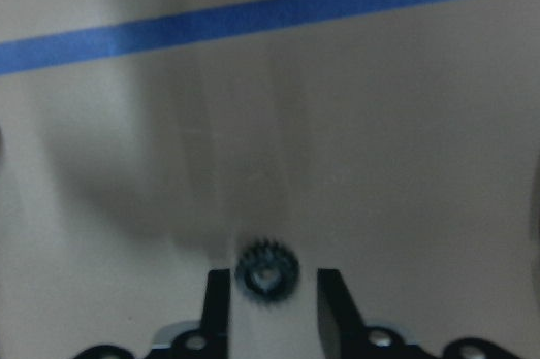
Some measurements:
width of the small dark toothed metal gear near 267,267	0.9 inches.
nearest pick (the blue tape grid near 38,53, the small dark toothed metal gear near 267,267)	The blue tape grid.
